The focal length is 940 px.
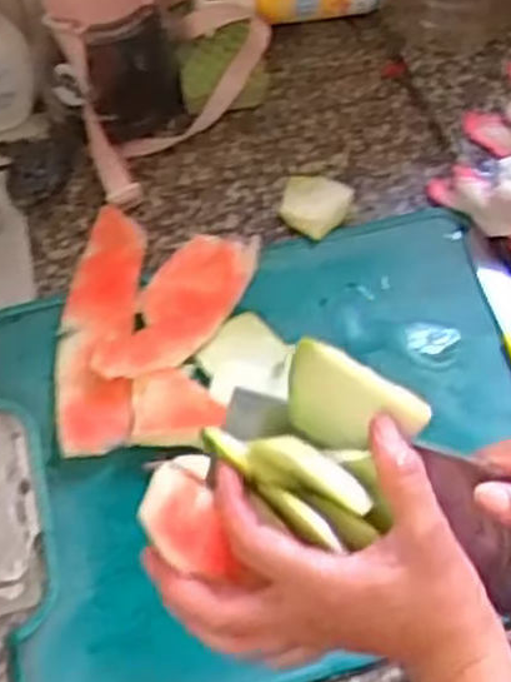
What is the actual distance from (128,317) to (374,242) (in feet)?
0.636

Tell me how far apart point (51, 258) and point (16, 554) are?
0.714 feet

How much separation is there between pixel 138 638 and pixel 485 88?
19.22 inches

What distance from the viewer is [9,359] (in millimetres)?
667

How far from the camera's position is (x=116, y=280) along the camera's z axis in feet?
2.227

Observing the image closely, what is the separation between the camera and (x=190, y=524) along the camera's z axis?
1.550ft

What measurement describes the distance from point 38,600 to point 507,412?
0.331 m

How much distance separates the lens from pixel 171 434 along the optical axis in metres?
0.620

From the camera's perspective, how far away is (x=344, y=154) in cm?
74.4

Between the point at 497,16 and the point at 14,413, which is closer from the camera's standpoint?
the point at 14,413

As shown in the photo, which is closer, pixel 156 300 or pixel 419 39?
pixel 156 300

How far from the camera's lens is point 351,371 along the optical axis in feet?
1.527

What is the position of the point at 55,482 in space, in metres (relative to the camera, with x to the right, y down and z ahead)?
(-0.131, 0.091, 0.626)

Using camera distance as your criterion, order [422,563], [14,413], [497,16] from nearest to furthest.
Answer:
[422,563] < [14,413] < [497,16]

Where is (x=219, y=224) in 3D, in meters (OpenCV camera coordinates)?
(-0.028, -0.091, 0.725)

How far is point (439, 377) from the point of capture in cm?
66.1

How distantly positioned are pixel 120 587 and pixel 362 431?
0.218m

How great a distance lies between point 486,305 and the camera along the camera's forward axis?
2.241 feet

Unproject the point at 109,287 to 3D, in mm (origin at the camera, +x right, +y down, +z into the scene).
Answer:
(-106, -39, 679)

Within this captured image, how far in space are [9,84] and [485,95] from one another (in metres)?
0.382

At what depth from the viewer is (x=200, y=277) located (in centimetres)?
68.0

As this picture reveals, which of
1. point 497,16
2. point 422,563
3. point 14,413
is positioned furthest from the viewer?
point 497,16

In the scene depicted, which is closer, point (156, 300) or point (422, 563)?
point (422, 563)
